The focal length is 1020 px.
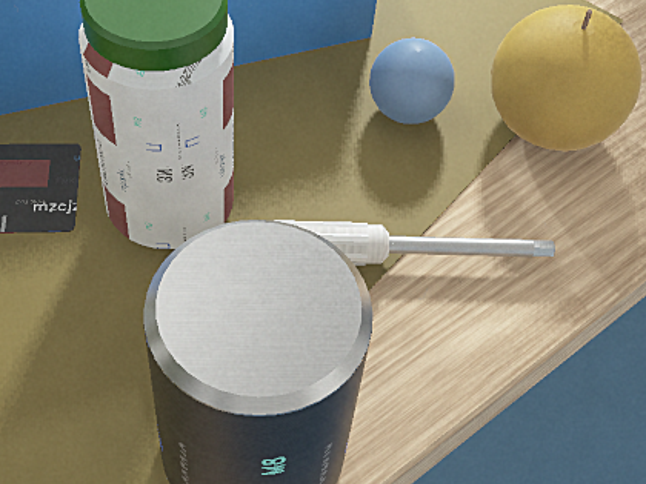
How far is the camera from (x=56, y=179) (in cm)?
48.8

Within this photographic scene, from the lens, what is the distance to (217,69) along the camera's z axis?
389 mm

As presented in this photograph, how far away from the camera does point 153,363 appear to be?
32.4 cm

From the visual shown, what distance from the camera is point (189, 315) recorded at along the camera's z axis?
0.322 metres

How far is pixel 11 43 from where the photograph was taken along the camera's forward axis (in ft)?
1.566

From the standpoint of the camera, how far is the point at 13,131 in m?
0.505

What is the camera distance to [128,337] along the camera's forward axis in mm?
441

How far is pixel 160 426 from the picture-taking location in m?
0.362
